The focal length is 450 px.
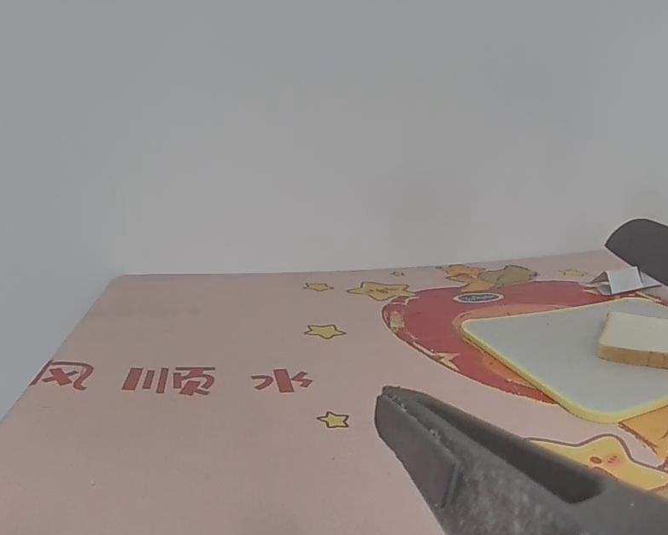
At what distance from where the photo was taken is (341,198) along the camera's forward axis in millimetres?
663

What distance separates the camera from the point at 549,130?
0.758 metres

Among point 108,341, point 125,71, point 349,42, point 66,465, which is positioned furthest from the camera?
point 349,42

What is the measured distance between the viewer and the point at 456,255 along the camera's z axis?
740mm

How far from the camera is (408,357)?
38.8cm

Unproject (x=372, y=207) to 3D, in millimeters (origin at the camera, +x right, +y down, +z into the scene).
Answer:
(58, -87, 680)

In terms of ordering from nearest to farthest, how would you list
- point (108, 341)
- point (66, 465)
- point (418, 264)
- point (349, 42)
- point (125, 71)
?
1. point (66, 465)
2. point (108, 341)
3. point (125, 71)
4. point (349, 42)
5. point (418, 264)

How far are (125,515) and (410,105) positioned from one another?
2.100 ft

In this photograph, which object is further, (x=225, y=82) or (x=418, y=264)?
(x=418, y=264)

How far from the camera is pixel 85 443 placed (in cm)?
22.0

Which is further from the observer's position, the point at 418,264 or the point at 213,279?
the point at 418,264

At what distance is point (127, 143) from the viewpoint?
552mm

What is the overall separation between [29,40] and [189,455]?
59.9 centimetres

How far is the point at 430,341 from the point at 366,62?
1.377ft

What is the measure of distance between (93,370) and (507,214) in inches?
26.29

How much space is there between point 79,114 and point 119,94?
0.065 meters

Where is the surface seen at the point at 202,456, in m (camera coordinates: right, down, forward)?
(-0.065, 0.105, 0.232)

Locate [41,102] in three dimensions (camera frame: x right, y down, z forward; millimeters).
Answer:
(-399, -229, 499)

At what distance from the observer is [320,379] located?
33.9cm

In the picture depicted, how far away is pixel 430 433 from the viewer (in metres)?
0.095

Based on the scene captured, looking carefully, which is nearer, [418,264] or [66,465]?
[66,465]

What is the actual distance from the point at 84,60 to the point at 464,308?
1.920 feet

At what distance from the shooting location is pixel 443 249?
73.1cm
